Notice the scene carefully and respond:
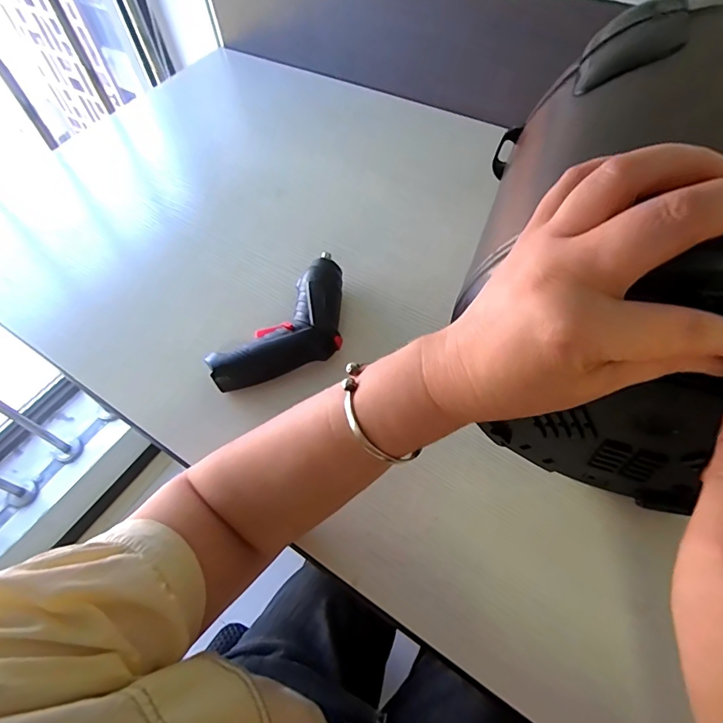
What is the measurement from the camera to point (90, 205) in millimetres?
873

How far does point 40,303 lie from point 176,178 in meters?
0.357

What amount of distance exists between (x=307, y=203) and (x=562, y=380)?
1.063m

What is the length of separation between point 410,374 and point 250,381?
0.241m

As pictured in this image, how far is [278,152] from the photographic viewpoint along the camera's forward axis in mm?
1028

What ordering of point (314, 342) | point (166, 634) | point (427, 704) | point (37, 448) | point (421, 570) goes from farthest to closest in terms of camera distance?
point (37, 448) > point (427, 704) > point (314, 342) > point (421, 570) > point (166, 634)

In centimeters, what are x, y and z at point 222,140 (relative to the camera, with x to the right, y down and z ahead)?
(-28.8, -45.9, 95.2)

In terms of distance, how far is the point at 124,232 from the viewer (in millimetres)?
914

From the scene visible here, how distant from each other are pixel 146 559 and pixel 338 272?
1.066 feet

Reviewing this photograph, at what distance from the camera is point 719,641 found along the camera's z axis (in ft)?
0.461

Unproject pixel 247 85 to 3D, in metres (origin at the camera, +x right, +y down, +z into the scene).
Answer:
(-0.228, -0.550, 0.916)

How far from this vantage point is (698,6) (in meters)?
0.262

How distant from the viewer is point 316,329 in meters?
0.426

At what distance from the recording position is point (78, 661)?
201 millimetres

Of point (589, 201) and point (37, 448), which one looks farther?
point (37, 448)

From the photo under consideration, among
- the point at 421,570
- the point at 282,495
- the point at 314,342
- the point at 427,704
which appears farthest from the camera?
the point at 427,704

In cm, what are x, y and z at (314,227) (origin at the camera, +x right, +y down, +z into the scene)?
(-11.9, -34.3, 117.7)

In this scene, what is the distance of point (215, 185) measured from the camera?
3.284ft

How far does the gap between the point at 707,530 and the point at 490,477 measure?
226 millimetres

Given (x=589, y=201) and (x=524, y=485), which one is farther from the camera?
(x=524, y=485)

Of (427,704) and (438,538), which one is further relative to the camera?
(427,704)

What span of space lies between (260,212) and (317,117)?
0.804ft

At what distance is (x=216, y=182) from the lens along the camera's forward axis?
99.9cm
